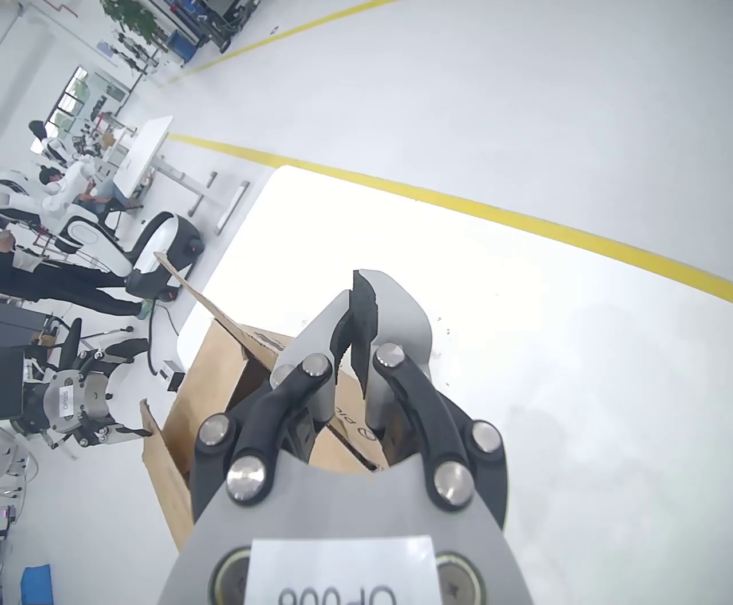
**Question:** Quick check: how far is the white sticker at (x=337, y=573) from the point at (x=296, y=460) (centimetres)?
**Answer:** 2.3 cm

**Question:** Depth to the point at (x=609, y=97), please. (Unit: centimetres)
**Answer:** 88.7 cm

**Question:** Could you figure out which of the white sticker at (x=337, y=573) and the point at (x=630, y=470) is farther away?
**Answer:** the point at (x=630, y=470)

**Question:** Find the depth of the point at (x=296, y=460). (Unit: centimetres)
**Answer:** 6.2 cm

